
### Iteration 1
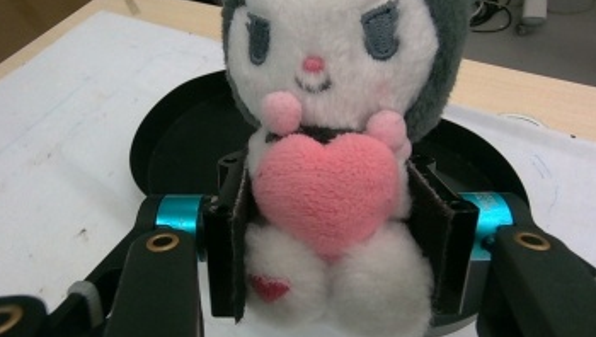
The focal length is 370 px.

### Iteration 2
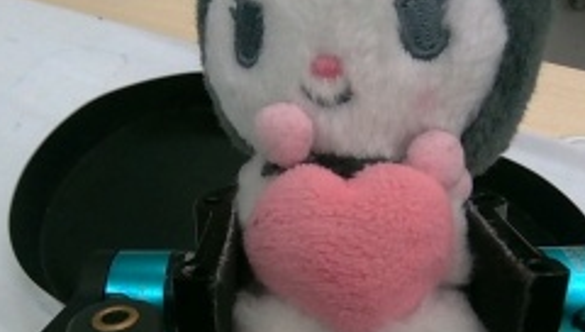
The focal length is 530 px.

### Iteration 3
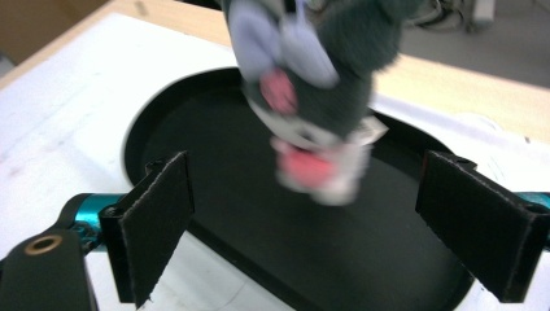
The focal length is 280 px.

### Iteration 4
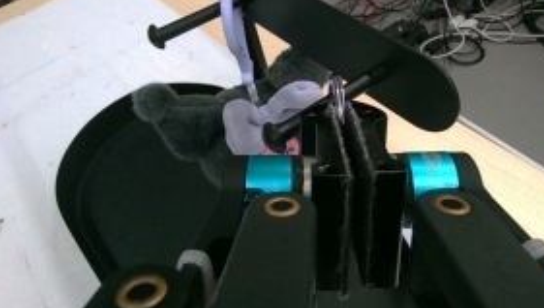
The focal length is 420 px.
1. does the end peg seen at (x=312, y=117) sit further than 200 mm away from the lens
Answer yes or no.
No
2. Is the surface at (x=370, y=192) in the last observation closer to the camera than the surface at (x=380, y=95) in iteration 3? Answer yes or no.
Yes
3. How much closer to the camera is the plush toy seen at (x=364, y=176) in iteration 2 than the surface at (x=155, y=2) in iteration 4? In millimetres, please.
426 mm
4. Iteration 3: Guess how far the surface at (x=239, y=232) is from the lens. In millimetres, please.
220 mm
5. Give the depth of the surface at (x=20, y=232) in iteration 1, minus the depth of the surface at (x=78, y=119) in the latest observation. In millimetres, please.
-98 mm
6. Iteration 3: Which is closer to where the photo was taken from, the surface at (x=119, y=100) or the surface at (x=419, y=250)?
The surface at (x=419, y=250)
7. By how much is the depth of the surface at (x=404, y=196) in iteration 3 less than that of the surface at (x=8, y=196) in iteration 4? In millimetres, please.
147 mm
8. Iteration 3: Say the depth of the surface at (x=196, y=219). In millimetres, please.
233 mm
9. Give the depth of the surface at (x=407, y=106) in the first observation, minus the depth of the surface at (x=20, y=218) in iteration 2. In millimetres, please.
-187 mm
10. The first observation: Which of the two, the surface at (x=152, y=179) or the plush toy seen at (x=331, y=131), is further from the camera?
The surface at (x=152, y=179)
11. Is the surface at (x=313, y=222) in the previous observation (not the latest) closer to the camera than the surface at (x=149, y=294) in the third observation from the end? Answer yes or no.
No
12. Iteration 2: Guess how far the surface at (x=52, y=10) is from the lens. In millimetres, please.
448 mm
